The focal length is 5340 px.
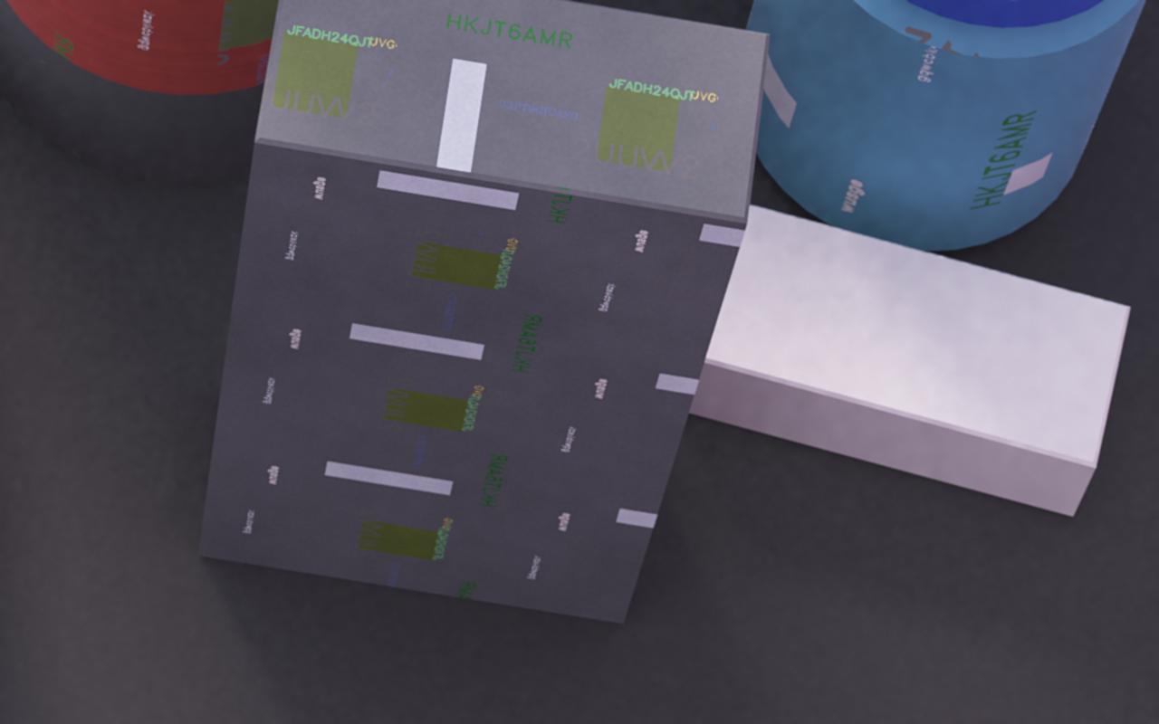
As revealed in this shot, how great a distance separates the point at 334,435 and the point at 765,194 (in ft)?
0.513

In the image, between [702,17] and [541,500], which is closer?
[541,500]

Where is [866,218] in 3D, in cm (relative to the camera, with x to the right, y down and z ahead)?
(6.3, -3.2, 117.9)

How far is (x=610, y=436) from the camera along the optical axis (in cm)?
106.7

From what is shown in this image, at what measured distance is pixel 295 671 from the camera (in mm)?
1128

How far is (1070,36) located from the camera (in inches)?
43.94

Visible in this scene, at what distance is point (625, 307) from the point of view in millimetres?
1019

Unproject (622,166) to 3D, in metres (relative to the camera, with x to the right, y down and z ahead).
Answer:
(0.008, -0.036, 0.987)

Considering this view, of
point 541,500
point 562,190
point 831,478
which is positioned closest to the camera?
point 562,190

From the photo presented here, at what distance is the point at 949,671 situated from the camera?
1147 millimetres

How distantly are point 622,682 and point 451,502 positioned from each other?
0.209ft

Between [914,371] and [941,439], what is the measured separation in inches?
0.62

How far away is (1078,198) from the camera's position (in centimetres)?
120.5

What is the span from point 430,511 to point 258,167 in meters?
0.138

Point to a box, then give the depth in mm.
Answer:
(913,361), 1152 mm

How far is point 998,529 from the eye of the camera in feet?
3.820

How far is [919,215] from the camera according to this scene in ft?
3.849

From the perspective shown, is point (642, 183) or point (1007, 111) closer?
point (642, 183)
